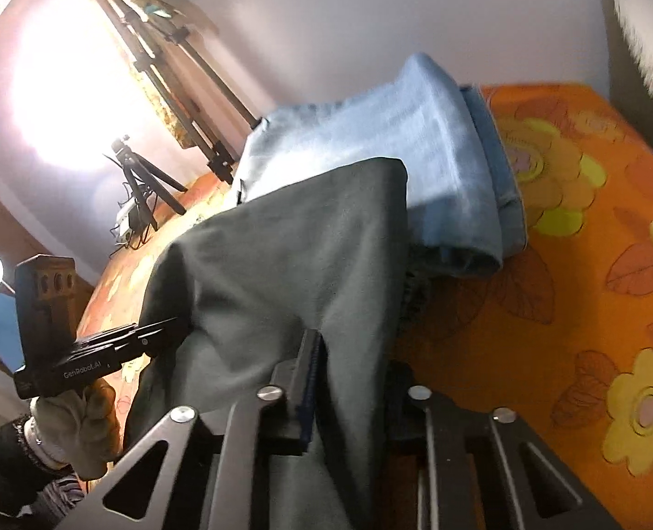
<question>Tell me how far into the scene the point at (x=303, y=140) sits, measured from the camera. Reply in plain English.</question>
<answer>The camera is 0.275 meters from the point at (x=303, y=140).</answer>
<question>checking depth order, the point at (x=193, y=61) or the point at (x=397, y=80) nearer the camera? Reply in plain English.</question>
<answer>The point at (x=397, y=80) is nearer.</answer>
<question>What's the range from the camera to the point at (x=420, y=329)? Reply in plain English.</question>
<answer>Maybe 0.153 meters.</answer>
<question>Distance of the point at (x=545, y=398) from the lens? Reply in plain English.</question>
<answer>Estimated at 0.096 meters.</answer>
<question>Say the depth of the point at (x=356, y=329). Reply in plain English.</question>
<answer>The point at (x=356, y=329) sits about 0.095 meters away.</answer>
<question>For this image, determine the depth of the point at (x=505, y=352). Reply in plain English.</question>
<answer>0.121 meters.</answer>
